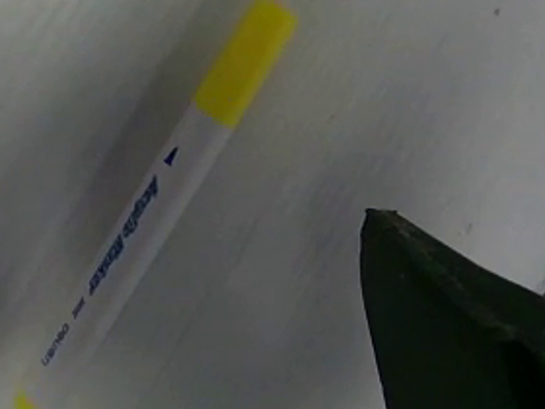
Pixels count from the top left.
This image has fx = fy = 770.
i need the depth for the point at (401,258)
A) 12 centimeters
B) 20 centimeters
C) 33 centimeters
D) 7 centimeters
A
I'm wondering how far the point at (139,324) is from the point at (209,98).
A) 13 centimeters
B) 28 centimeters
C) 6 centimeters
C
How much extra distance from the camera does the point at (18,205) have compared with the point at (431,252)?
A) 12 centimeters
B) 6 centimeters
B
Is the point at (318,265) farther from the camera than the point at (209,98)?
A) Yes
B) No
A
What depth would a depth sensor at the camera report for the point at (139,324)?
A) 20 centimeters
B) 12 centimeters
A
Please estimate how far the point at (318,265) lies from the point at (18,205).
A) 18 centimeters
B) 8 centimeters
B
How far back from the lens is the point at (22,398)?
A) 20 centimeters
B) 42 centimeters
A
